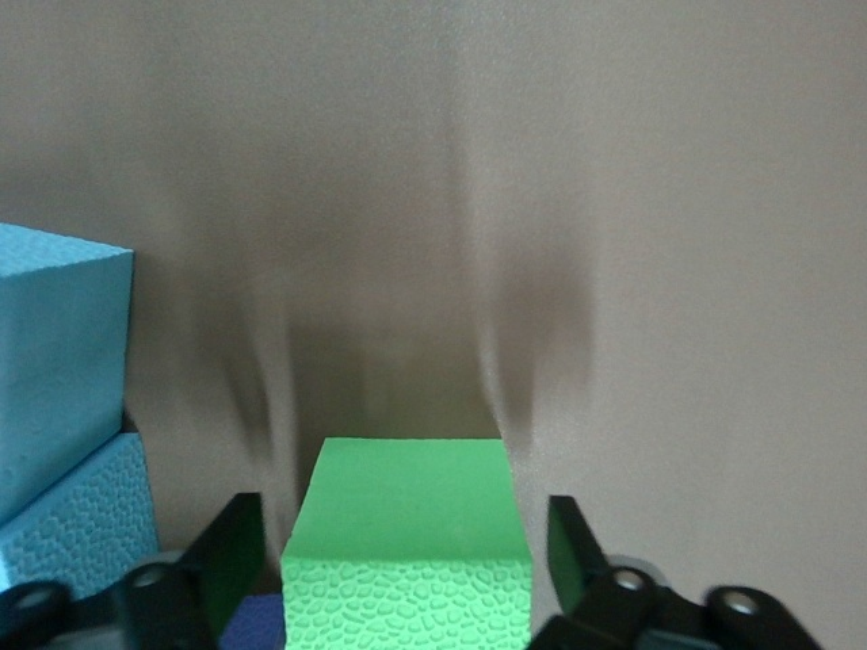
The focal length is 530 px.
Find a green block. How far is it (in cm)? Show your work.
Pixel: (408, 555)
Opposite edges: (287, 544), (526, 544)
Size in pixels = 526 - 287 = 239 px
True size: about 5.6 cm
Distance = focal length * true size / size in pixels = 530 * 5.6 / 239 = 12.4 cm
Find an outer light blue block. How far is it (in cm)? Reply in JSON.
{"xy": [64, 285], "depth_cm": 13.0}
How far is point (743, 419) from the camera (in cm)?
17.8
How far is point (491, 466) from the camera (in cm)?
15.8
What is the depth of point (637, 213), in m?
0.160
